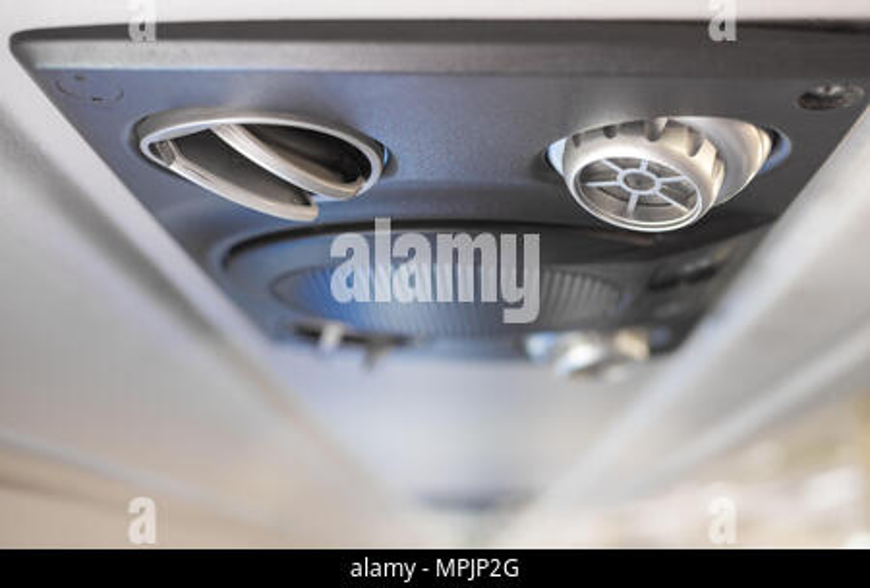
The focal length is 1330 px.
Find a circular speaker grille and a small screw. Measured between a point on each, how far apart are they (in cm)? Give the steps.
Circular speaker grille: at (455, 316), depth ≈ 39.4 cm
Small screw: at (830, 97), depth ≈ 27.9 cm
Gap in the image plane ≈ 9.1 cm
Depth gap = 39.4 - 27.9 = 11.5 cm
Total distance = sqrt(gap in the image plane^2 + depth gap^2) = sqrt(9.1^2 + 11.5^2) = 14.7 cm
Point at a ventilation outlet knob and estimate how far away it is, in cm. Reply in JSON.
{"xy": [660, 169], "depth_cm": 30.0}
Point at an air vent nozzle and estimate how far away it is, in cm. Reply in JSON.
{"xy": [263, 157], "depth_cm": 29.5}
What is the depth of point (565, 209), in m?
0.324
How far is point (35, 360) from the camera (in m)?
0.443
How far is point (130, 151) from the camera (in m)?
0.307
